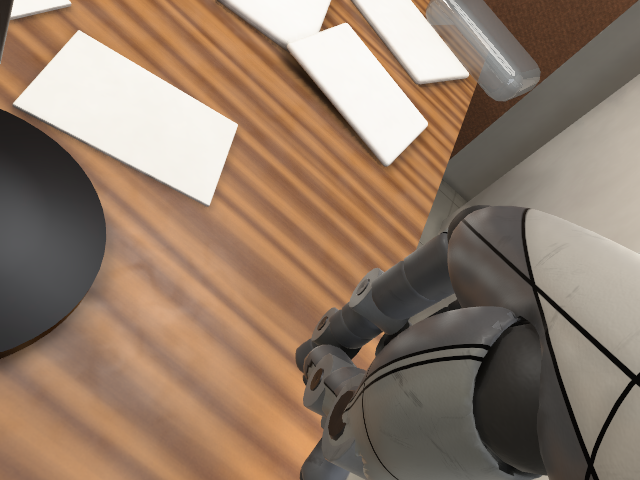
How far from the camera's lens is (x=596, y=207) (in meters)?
1.383

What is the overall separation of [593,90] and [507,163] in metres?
0.465

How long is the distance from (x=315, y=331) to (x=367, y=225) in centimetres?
56.4

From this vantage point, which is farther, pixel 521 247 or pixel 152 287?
pixel 152 287

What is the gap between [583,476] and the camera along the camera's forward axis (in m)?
0.062

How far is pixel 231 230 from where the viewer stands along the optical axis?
599 mm

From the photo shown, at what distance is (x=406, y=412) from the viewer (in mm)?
93

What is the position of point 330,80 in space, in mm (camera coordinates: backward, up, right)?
(-860, 267, 18)

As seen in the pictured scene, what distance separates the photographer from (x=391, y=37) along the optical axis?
3.734 feet

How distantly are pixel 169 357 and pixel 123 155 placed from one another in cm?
23.0

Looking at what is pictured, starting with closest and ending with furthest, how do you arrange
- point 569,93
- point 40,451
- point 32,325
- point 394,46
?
point 40,451 < point 32,325 < point 394,46 < point 569,93

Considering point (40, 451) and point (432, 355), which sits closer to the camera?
point (432, 355)

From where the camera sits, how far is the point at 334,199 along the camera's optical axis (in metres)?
0.743

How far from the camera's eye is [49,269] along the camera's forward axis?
43.1cm

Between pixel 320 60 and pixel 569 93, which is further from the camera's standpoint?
pixel 569 93

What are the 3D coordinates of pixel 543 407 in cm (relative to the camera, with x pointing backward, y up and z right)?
(-7.2, -2.4, 3.1)

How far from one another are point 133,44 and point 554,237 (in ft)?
2.258

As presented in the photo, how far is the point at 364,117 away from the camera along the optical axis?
0.875m

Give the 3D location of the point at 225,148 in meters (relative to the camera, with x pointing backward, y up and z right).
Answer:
(-0.659, 0.117, -0.121)

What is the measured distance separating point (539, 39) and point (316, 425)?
1607 mm

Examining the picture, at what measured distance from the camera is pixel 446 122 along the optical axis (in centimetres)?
111.4

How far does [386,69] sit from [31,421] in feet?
3.027

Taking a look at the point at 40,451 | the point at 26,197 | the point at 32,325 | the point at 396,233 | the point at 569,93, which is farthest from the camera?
the point at 569,93
